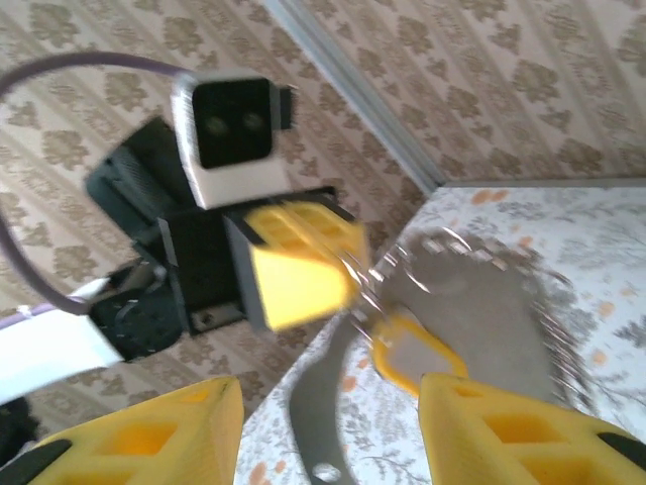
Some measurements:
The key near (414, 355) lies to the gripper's right.
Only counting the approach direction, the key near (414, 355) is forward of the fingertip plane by 41 millimeters.
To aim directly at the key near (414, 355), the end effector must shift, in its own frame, down.
